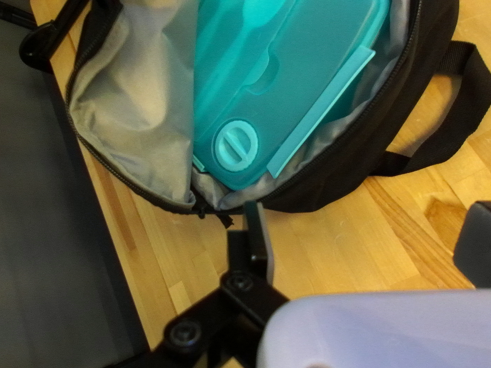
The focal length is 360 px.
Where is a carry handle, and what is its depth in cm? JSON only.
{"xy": [468, 102], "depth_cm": 27.6}
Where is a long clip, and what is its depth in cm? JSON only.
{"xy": [322, 113], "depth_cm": 24.8}
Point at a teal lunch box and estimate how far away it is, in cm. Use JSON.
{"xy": [315, 68], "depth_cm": 25.7}
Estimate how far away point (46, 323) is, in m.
0.546
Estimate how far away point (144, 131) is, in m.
0.247
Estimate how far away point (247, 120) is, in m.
0.286
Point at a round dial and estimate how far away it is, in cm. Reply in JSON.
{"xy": [235, 145], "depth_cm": 29.1}
